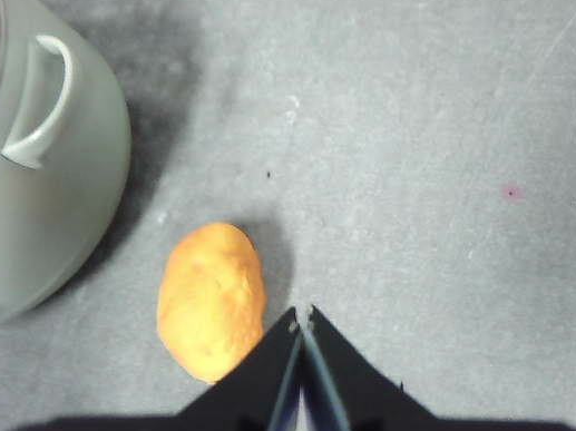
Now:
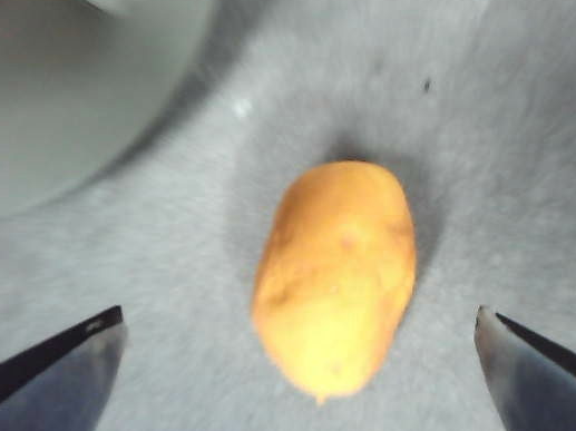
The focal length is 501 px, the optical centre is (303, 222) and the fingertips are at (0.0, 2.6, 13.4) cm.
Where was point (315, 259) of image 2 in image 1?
[179, 282]
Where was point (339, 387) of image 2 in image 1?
[214, 365]
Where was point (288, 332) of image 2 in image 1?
[170, 330]
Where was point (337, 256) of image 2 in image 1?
[191, 276]
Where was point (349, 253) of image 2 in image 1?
[198, 273]
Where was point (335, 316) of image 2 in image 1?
[195, 313]
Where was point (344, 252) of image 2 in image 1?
[195, 273]
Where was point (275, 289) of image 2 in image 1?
[162, 308]
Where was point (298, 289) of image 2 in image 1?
[172, 302]
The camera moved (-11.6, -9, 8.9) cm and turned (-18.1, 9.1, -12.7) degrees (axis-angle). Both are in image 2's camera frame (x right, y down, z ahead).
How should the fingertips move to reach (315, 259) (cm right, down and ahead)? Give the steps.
Match in image 1: (179, 282)
Lens distortion: small
Without the rotation = (179, 282) rotated by (18.1, -9.1, 12.7) degrees = (94, 81)
Parallax in x = 94 - 315 = -221 px
Pixels from centre = 94 - 303 = -209 px
Depth = (focal length * move right - pixels from centre * move ahead) / parallax = (501 * (-11.6) - (-209) * 8.9) / (-221) = (-5811.6 - (-1860.1)) / (-221) = -3951.5 / (-221) = 17.9 cm
Right of the camera = (x - centre x) * depth / focal length = (315 - 303) * 17.9 / 501 = 0.4 cm
Down from the camera = (y - centre y) * depth / focal length = (259 - 222) * 17.9 / 501 = 1.3 cm
From the fingertips = (right, down, depth) - fingertips = (0.4, 1.3, 17.9) - (0.0, 2.6, 13.4) = (0.4, -1.3, 4.5) cm
Would the fingertips close on that exact spot? no
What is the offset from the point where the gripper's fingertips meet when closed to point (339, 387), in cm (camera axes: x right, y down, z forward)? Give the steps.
Match in image 1: (214, 365)
Lens distortion: small
Without the rotation = (214, 365) rotated by (18.1, -9.1, 12.7) degrees = (121, 175)
Parallax in x = 121 - 339 = -218 px
Pixels from centre = 121 - 303 = -182 px
Depth = (focal length * move right - pixels from centre * move ahead) / parallax = (501 * (-11.6) - (-182) * 8.9) / (-218) = (-5811.6 - (-1619.8)) / (-218) = -4191.8 / (-218) = 19.2 cm
Right of the camera = (x - centre x) * depth / focal length = (339 - 303) * 19.2 / 501 = 1.4 cm
Down from the camera = (y - centre y) * depth / focal length = (387 - 222) * 19.2 / 501 = 6.3 cm
From the fingertips = (right, down, depth) - fingertips = (1.4, 6.3, 19.2) - (0.0, 2.6, 13.4) = (1.4, 3.7, 5.8) cm
Would the fingertips close on that exact spot? no
